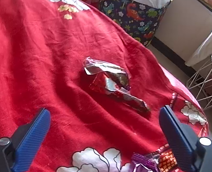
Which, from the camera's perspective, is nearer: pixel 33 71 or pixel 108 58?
pixel 33 71

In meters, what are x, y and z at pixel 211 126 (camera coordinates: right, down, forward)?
(0.905, 0.377, 1.102)

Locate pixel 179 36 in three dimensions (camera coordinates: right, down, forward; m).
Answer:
(0.682, -0.445, 1.280)

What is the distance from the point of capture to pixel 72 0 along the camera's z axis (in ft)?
1.153

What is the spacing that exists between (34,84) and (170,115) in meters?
0.146

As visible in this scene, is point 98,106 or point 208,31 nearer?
point 98,106

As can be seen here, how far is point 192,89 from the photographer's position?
1.241 metres

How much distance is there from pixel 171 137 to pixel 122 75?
5.81 inches

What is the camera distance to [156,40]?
1.416 m

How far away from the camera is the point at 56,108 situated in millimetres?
169

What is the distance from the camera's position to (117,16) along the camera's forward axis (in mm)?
1044

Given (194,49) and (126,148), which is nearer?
(126,148)

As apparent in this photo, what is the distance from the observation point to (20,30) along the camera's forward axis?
0.210 m

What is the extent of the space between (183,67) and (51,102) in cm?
147.5

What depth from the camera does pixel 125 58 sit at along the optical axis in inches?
10.99

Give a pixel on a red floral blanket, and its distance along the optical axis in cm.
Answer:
(5,50), 18.3 cm

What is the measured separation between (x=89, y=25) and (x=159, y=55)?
4.114 feet

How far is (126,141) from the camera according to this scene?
0.593 feet
